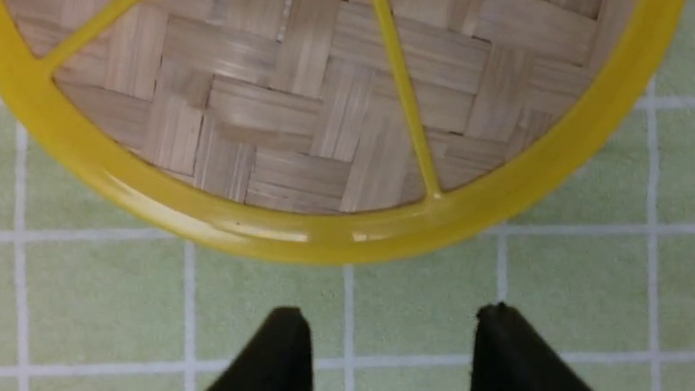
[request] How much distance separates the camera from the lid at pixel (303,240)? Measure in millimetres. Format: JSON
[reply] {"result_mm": 221}
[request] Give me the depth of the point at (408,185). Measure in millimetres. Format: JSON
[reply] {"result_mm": 220}
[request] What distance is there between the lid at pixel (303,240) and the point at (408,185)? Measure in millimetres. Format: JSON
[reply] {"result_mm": 32}
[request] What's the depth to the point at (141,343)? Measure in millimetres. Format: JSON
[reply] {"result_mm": 236}
